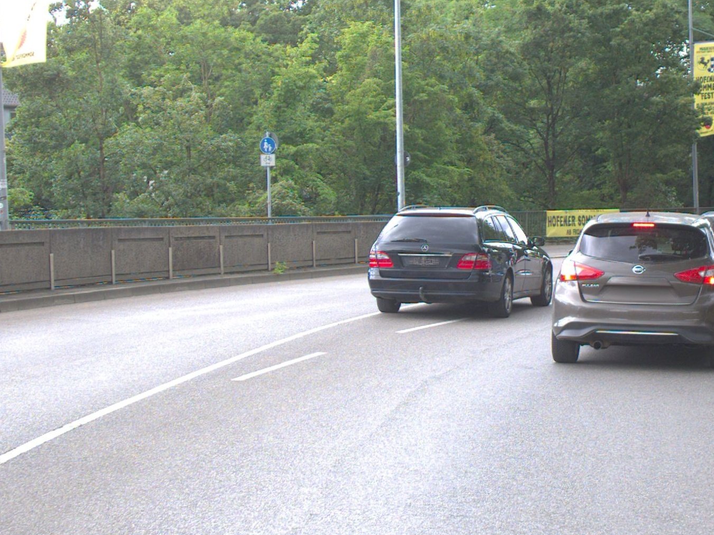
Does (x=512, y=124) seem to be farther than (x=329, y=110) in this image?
Yes

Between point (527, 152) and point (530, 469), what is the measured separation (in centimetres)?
5445

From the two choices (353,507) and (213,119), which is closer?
(353,507)

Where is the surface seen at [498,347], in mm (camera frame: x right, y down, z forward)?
(1562, 875, 19952)

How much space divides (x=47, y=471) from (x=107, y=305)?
15405 millimetres

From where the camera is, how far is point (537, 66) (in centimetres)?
6445

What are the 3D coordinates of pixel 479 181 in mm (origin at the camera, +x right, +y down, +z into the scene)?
(4026, -2810, 59483)

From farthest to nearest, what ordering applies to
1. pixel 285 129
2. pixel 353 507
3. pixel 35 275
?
pixel 285 129 → pixel 35 275 → pixel 353 507

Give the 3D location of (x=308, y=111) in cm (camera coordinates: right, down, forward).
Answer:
(-141, -452, 5295)

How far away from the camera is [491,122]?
60.5 m

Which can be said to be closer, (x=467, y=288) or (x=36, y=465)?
(x=36, y=465)

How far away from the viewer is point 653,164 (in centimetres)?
6782

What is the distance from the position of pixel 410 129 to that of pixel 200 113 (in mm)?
7421

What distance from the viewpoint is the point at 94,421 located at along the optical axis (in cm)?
1286

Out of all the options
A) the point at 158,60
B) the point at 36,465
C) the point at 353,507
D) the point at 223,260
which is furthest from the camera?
the point at 158,60

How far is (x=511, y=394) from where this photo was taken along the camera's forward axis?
50.0 ft

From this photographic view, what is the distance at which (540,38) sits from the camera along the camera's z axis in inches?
2588

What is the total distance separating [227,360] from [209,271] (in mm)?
13818

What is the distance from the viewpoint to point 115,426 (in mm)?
12612

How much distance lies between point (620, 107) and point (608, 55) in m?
2.09

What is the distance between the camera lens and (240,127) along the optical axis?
56884mm

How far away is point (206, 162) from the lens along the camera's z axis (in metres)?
48.2

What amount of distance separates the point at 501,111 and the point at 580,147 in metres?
7.65
